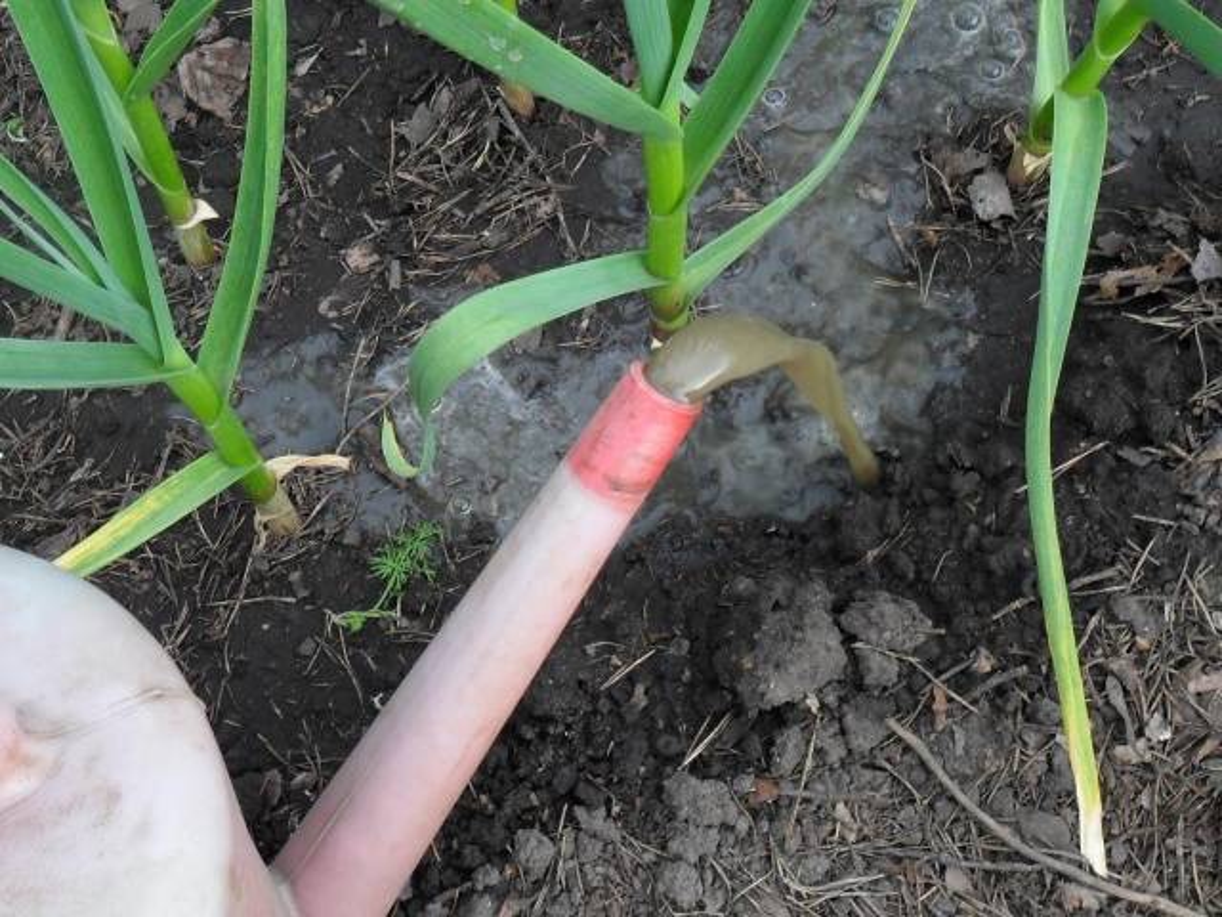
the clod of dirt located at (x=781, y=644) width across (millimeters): 54
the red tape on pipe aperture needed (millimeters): 30
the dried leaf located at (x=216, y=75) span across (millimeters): 33
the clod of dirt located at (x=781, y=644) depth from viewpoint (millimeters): 675
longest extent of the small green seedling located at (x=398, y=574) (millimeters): 57
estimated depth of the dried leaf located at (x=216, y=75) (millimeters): 832
